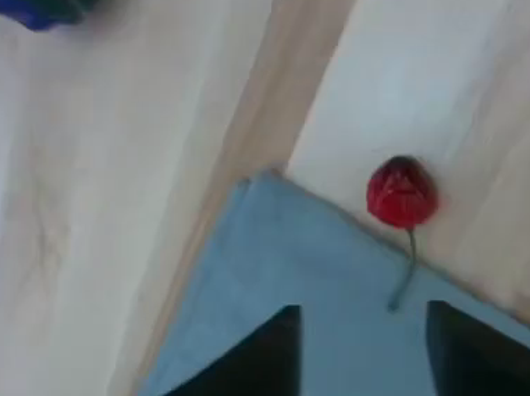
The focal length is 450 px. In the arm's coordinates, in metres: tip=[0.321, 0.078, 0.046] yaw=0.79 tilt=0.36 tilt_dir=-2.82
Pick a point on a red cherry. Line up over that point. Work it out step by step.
Red cherry: pixel (401, 195)
Where the gripper would land: (398, 270)
Offset right in the image: about 0.002 m
Offset up in the image: about 0.028 m
Image right, in the arm's axes = (cos(yaw), sin(yaw)) = (cos(0.79), sin(0.79)) = (0.704, 0.710)
Image up, in the arm's axes = (-sin(yaw), cos(yaw)) = (-0.710, 0.704)
Move = offset right * image right + offset up * image up = 0.002 * (0.704, 0.710) + 0.028 * (-0.710, 0.704) = (-0.018, 0.021) m
New position = tip + move = (0.321, 0.078) + (-0.018, 0.021) = (0.303, 0.099) m
Distance to move = sqrt((-0.018)^2 + 0.021^2) = 0.028 m
Lined up already (within 0.02 m)? 0.028 >= 0.02, so no
